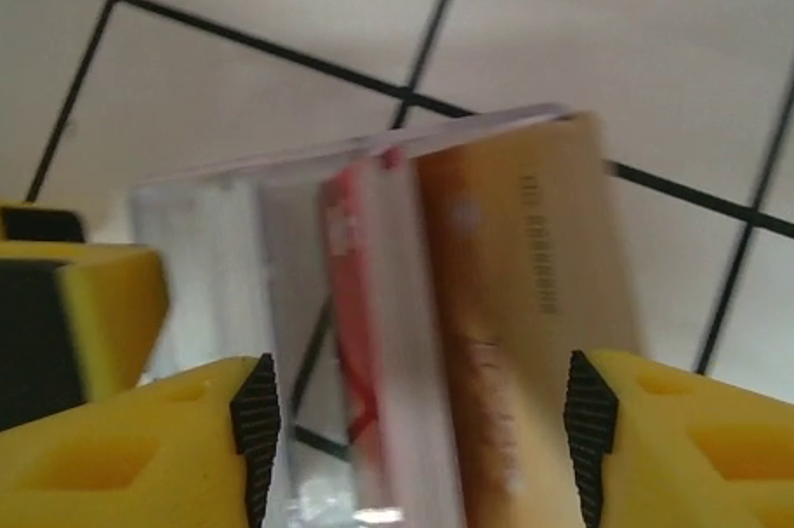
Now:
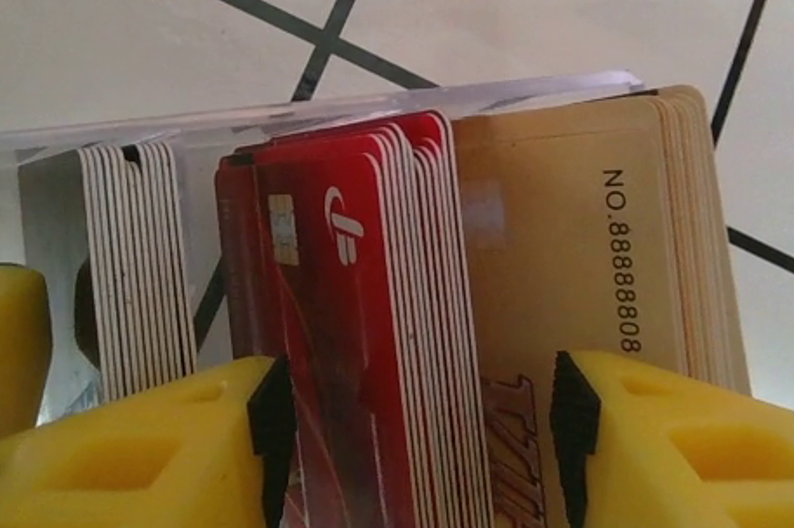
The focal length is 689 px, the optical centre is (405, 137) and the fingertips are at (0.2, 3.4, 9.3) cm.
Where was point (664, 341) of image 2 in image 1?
[577, 305]
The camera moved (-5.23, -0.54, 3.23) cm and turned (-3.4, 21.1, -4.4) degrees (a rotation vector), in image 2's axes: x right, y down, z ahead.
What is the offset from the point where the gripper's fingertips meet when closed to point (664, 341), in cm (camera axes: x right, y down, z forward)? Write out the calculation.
In image 1: (577, 305)
Lens distortion: small
Corrected for the turn = (577, 305) rotated by (3.4, -21.1, 4.4) degrees = (308, 262)
Disparity in x = 308 − 664 = -356 px
Pixels from centre = 308 − 405 = -97 px
Depth = (focal length × move right − pixels from centre × move ahead) ÷ disparity = (689 × (-5.23) − (-97) × 3.23) ÷ (-356) = (-3603.47 − (-313.31)) ÷ (-356) = -3290.16 ÷ (-356) = 9.2 cm
Right of the camera = (x − centre x) × depth ÷ focal length = (664 − 405) × 9.2 ÷ 689 = 3.5 cm
Down from the camera = (y − centre y) × depth ÷ focal length = (341 − 137) × 9.2 ÷ 689 = 2.7 cm
From the fingertips = (right, down, depth) − fingertips = (3.5, 2.7, 9.2) − (0.2, 3.4, 9.3) = (3.3, -0.7, -0.1) cm
Would closing now pinch that exact spot? maybe
